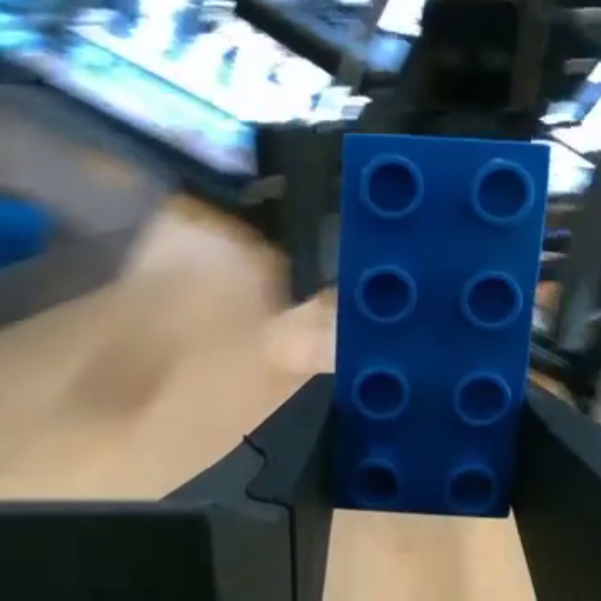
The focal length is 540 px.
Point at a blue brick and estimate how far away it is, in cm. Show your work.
Pixel: (444, 301)
Endpoints: (426, 514), (447, 137)
Apparent span = √((447 − 426)² + (514 − 137)²) = 378 px
Physical span ≈ 6.3 cm
Distance = focal length × physical span / apparent span = 540 × 6.3 / 378 = 9.0 cm
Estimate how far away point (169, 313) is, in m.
0.428
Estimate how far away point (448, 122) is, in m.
0.222
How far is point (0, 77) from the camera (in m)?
0.533
